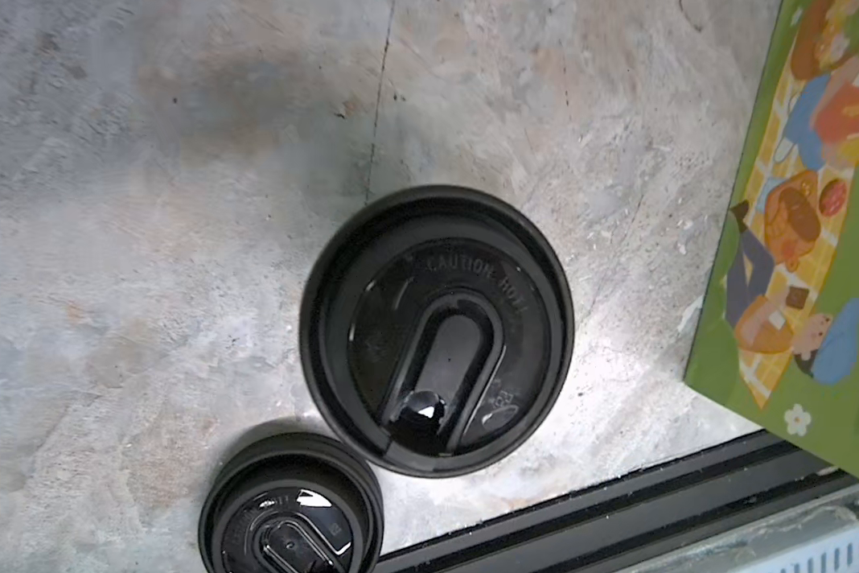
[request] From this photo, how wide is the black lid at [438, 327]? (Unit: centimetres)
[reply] 8.5 cm
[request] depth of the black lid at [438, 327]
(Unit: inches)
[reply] 6.2 in
